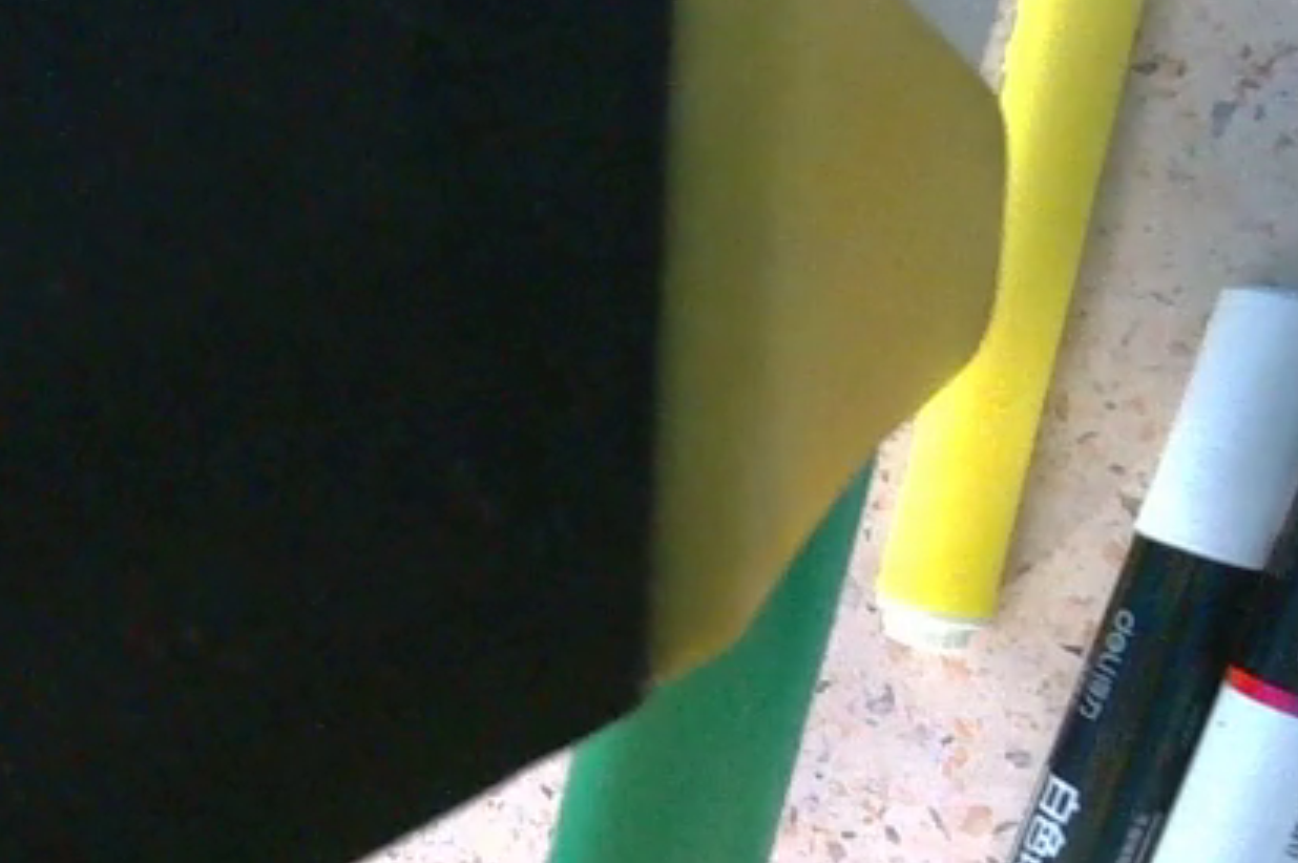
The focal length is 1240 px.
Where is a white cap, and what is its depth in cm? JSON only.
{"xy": [1277, 344], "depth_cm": 13.8}
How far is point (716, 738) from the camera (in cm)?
8.2
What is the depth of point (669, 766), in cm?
8.2
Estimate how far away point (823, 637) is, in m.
0.085
